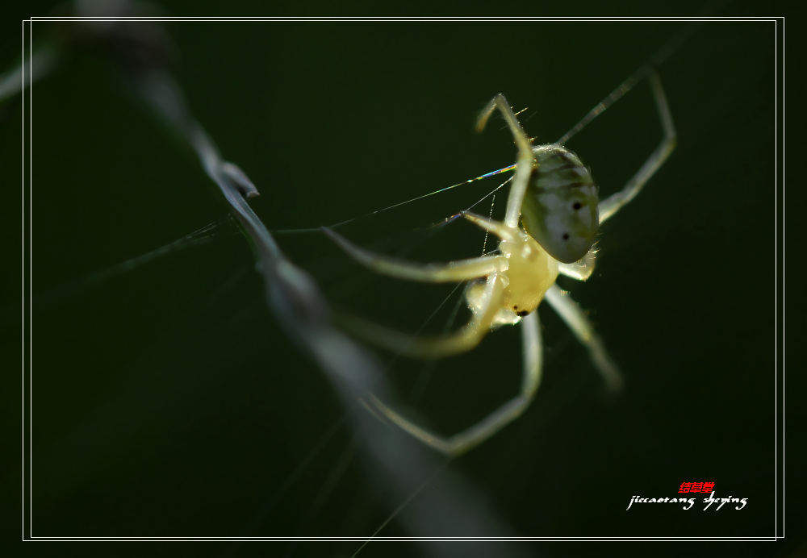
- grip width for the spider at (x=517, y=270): 0.014 m.
